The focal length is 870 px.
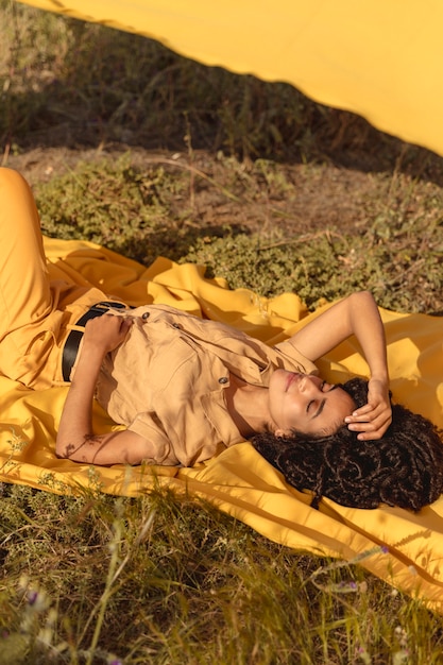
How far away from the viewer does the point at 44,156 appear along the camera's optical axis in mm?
6145

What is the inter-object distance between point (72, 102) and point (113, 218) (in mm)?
2084

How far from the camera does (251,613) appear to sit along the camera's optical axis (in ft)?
8.73

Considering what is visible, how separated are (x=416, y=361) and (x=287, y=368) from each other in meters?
0.79

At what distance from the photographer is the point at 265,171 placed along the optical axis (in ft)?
20.2

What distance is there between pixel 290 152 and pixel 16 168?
2.03 metres

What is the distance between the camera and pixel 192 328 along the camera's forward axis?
3.70 metres

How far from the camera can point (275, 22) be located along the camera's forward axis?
3869 mm

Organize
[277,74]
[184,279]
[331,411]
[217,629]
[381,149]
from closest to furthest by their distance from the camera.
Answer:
[217,629], [331,411], [277,74], [184,279], [381,149]

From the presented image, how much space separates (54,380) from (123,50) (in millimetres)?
4147

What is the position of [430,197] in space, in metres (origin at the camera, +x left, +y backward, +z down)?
(-1.43, -5.95, -0.93)

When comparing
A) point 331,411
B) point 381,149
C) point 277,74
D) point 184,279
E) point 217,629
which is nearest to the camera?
point 217,629

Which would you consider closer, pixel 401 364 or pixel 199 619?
pixel 199 619

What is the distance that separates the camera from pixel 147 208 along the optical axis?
210 inches

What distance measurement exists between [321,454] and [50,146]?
390cm

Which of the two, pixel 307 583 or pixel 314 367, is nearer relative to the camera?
pixel 307 583

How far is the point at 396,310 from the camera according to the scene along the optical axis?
15.5 ft

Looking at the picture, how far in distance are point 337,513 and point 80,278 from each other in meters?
1.93

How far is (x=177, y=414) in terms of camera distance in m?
3.32

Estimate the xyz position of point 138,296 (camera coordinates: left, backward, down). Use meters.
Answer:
(0.44, -4.59, -0.19)

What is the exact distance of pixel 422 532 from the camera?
121 inches

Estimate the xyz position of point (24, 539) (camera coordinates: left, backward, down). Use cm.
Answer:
(71, -312, 74)

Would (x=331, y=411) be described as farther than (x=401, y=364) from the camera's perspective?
No
